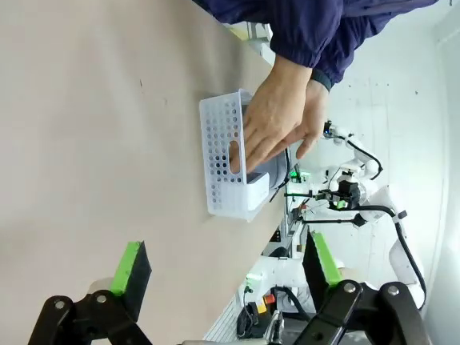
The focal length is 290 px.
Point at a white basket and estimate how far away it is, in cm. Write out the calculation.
Position in the image: (237, 196)
Edges: (238, 90), (250, 220)
Size in the image = sqrt((250 - 238)**2 + (220 - 90)**2) = 131 px
Actual size ~ 20.8 cm
Distance = focal length * actual size / size in the image = 290 * 20.8 / 131 = 46.0 cm
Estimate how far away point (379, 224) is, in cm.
317.2
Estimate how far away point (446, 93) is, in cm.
261.8
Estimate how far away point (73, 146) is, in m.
0.242
